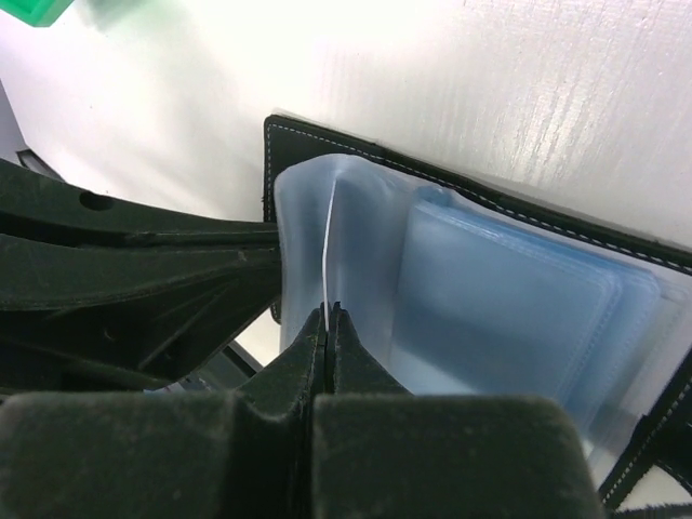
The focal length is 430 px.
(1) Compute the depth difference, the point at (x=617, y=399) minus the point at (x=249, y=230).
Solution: Approximately -4.4 centimeters.
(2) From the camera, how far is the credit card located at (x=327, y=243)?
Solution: Approximately 14.4 centimeters.
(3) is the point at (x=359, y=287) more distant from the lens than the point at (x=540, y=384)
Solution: Yes.
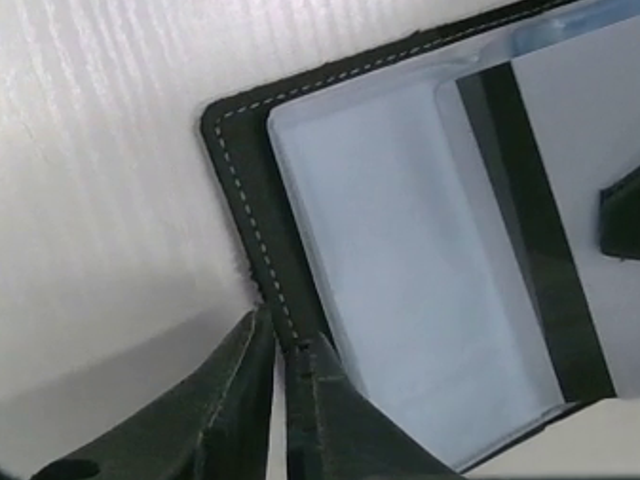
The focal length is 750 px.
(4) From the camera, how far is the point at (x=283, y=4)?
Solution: Approximately 15.7 centimeters.
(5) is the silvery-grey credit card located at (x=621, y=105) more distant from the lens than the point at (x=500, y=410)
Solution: No.
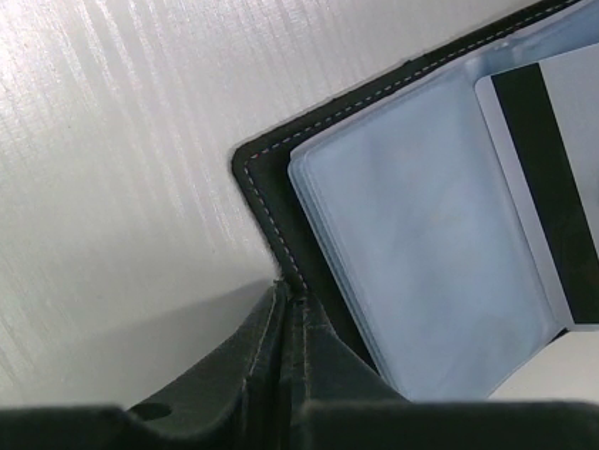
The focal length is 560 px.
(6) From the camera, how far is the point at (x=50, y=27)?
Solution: Approximately 12.1 centimeters.
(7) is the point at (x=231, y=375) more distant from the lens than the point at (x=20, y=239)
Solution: No.
